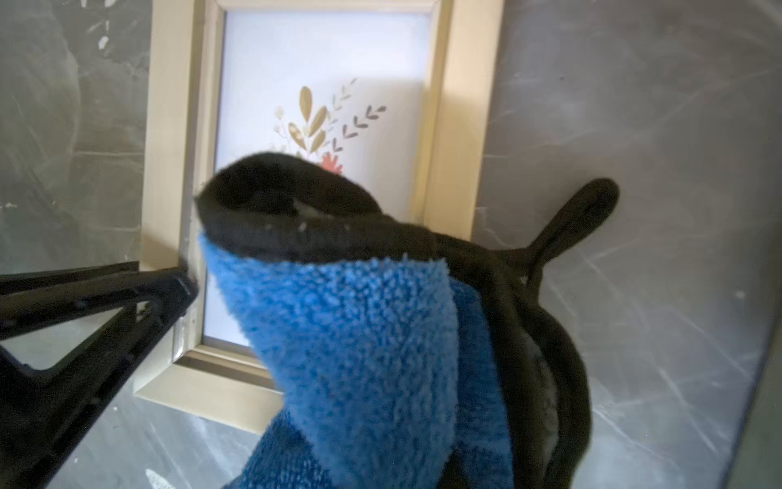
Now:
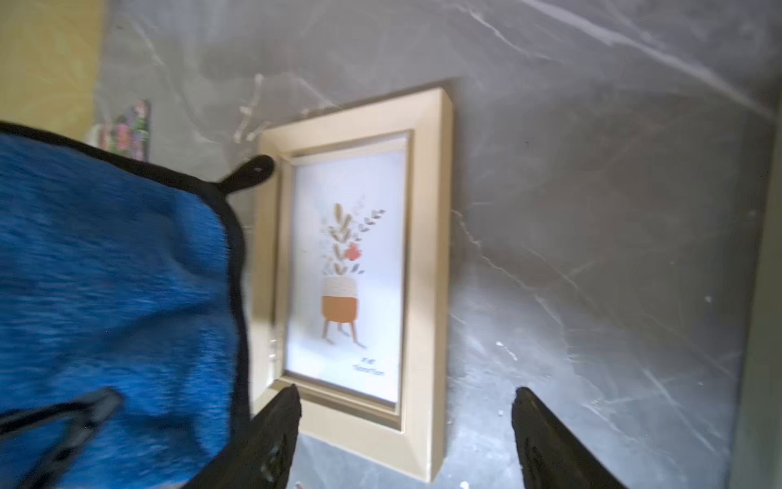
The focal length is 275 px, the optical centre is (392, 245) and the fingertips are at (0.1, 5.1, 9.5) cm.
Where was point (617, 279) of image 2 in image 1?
[648, 266]
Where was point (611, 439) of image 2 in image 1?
[614, 444]
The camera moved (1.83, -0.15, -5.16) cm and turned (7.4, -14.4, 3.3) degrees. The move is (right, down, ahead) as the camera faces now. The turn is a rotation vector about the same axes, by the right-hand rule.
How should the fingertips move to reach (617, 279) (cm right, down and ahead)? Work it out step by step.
Same point in image 1: (648, 266)
Lens distortion: small
With the camera's turn undone = (648, 266) rotated by (-7.4, 14.4, -3.3) degrees = (831, 294)
Disparity in x = 831 − 617 = 214 px
Pixels from centre = 831 − 392 = 439 px
Depth = (focal length × move right − pixels from centre × move ahead) / disparity = (275 × 1.83 − 439 × (-5.16)) / 214 = (503.25 − (-2265.24)) / 214 = 2768.49 / 214 = 12.9 cm
Right of the camera = (x − centre x) × depth / focal length = (617 − 392) × 12.9 / 275 = 10.6 cm
Down from the camera = (y − centre y) × depth / focal length = (279 − 245) × 12.9 / 275 = 1.6 cm
From the fingertips = (right, down, depth) − fingertips = (10.6, 1.6, 12.9) − (0.1, 5.1, 9.5) = (10.5, -3.5, 3.4) cm
Between the fingers? no
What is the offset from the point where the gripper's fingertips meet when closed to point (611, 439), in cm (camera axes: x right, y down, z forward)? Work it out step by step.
Same point in image 1: (614, 444)
Lens distortion: small
With the camera's turn undone = (614, 444) rotated by (-7.4, 14.4, -3.3) degrees = (830, 566)
Disparity in x = 830 − 611 = 219 px
Pixels from centre = 830 − 392 = 438 px
Depth = (focal length × move right − pixels from centre × move ahead) / disparity = (275 × 1.83 − 438 × (-5.16)) / 219 = (503.25 − (-2260.08)) / 219 = 2763.33 / 219 = 12.6 cm
Right of the camera ≈ 10.1 cm
Down from the camera ≈ 8.3 cm
From the fingertips = (right, down, depth) − fingertips = (10.1, 8.3, 12.6) − (0.1, 5.1, 9.5) = (10.0, 3.2, 3.1) cm
Between the fingers? no
